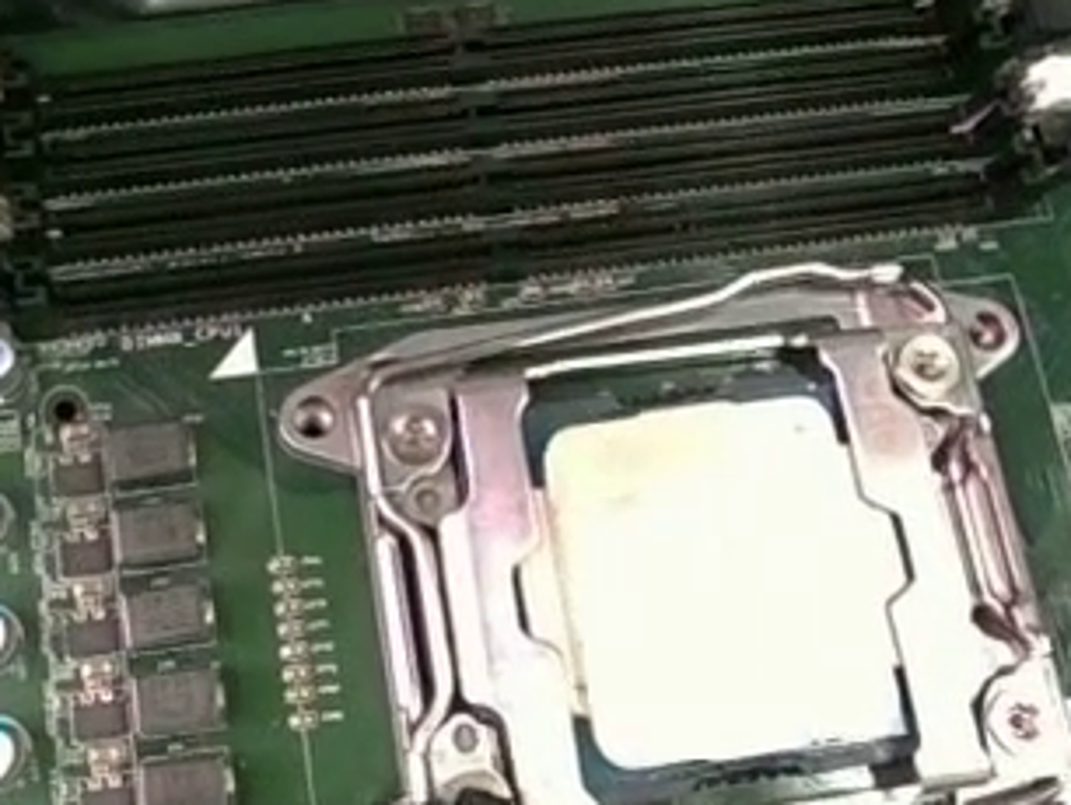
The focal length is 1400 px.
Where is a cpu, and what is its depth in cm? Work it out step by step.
Position in the image: (715, 575)
Endpoints: (684, 404), (748, 758)
Apparent size = sqrt((748 - 684)^2 + (758 - 404)^2) = 360 px
Real size ≈ 4.4 cm
Distance from the camera = focal length * real size / apparent size = 1400 * 4.4 / 360 = 17.1 cm
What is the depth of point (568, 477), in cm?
17.6
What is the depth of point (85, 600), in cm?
17.5
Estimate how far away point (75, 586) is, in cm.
17.6
